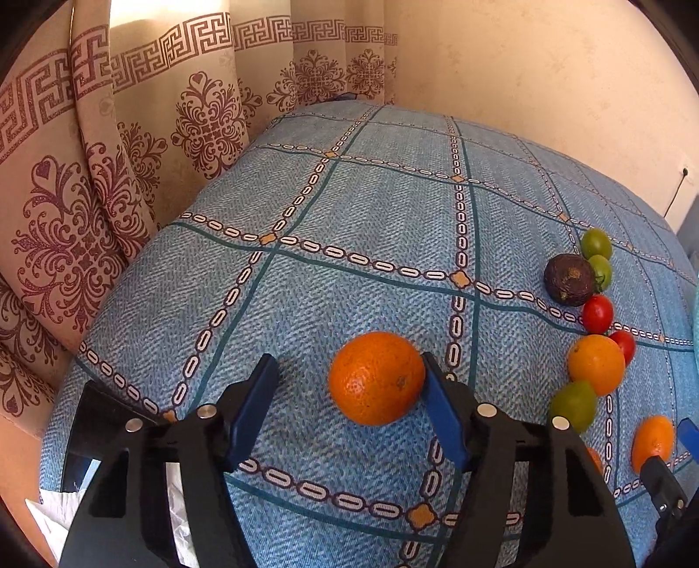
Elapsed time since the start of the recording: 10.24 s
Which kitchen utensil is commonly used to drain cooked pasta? A colander.
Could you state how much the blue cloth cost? The price of the cloth cannot be determined from the photo.
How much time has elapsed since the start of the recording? The elapsed time is 10.24 seconds.
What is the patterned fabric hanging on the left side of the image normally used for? It is normally used to cover a window, blocking light and providing privacy.
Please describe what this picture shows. The picture shows black gripper jaws on either side of an orange citrus fruit resting on a blue patterned cloth, with several smaller colourful fruits or vegetables to the right and curtains in the background.
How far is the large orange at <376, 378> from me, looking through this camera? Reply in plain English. From where the picture was taken, the large orange at <376, 378> is about 3.6 inches away.
